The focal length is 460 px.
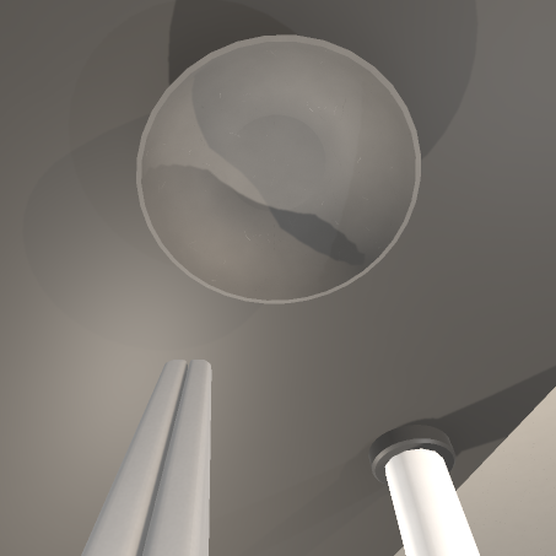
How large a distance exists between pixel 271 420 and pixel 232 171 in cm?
27.6

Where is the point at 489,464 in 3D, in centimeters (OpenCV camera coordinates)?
(94.2, 83.5, 210.1)

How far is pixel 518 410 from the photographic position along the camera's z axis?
0.49 metres

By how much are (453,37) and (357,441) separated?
39.3 cm

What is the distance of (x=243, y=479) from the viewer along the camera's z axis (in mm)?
539

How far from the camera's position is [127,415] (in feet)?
1.53

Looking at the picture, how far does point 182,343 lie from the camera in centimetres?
41.5

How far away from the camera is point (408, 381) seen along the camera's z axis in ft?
1.49

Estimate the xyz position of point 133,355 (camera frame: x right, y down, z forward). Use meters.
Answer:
(-0.134, 0.072, 0.421)

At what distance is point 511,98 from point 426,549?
0.37 m

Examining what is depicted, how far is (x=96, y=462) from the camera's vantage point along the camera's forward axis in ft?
1.67

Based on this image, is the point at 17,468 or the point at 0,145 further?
the point at 17,468

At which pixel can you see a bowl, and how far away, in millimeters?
(279, 168), 322 millimeters

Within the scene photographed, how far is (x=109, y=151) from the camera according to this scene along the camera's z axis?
31.3 cm

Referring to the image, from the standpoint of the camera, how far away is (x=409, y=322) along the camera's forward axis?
0.41m

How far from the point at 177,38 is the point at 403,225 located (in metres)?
0.18
